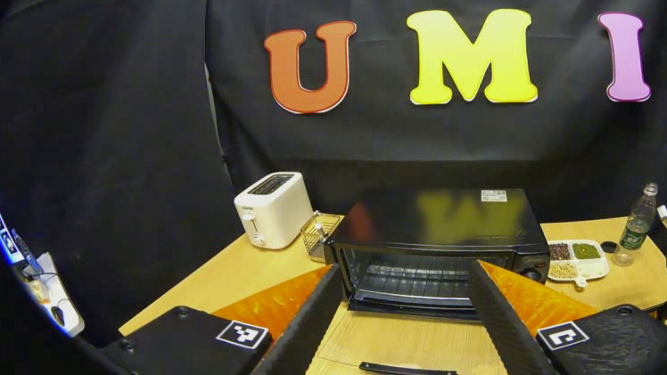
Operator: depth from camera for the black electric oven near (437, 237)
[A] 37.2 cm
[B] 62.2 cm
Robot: [A]
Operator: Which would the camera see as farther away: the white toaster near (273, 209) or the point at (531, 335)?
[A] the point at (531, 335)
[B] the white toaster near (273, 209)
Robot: [B]
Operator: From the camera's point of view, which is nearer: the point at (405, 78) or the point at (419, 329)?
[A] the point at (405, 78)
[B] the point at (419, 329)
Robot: [B]
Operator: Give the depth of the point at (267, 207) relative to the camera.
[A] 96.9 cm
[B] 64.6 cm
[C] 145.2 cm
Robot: [B]
